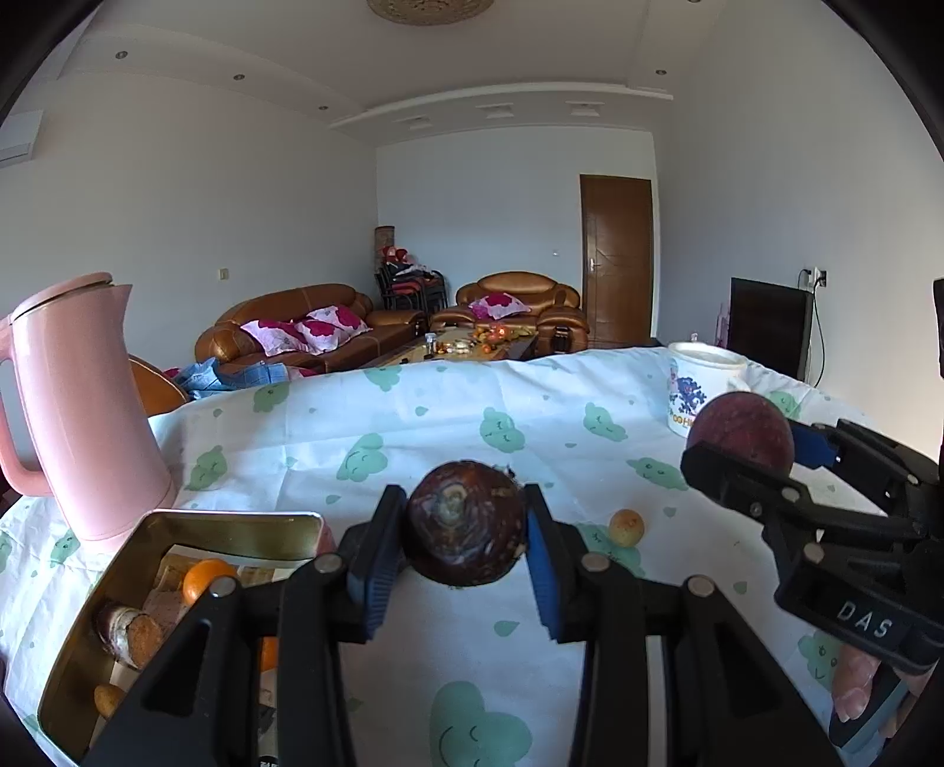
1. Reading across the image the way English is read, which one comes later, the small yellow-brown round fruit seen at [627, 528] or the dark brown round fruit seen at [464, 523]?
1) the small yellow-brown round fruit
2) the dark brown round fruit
1)
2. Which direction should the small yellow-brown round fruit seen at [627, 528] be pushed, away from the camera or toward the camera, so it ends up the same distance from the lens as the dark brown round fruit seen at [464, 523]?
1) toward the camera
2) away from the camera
1)
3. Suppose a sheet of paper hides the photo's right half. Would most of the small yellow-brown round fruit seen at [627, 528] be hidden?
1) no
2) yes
2)
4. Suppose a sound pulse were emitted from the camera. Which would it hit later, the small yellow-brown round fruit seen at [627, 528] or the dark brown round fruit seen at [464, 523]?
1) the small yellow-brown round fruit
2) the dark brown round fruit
1)
